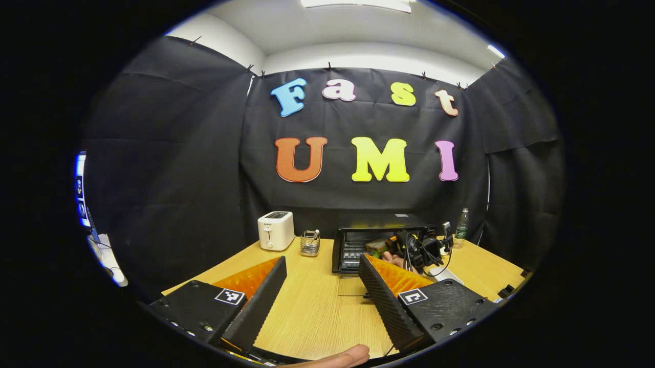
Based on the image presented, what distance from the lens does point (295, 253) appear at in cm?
58.1

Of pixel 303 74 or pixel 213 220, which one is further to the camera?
pixel 303 74

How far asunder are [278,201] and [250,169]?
26.4cm

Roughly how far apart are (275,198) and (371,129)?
715 millimetres

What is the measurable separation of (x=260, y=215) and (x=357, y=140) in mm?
760

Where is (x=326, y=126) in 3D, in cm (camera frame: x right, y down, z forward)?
(1.2, -40.7, 90.2)

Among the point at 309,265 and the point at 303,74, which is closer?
the point at 309,265

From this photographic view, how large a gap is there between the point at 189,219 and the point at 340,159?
0.852 m

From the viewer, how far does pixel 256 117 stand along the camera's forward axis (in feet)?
2.830

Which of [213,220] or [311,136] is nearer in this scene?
[213,220]

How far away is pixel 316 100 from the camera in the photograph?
2.992ft

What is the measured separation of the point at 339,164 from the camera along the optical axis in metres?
0.871

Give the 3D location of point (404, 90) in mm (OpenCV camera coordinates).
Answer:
(566, -784, 872)

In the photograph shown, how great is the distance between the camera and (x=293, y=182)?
2.877 ft

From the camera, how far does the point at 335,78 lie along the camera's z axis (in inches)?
35.64

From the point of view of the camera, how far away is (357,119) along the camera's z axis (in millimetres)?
891

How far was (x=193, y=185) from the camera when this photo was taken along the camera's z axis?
1.881 feet
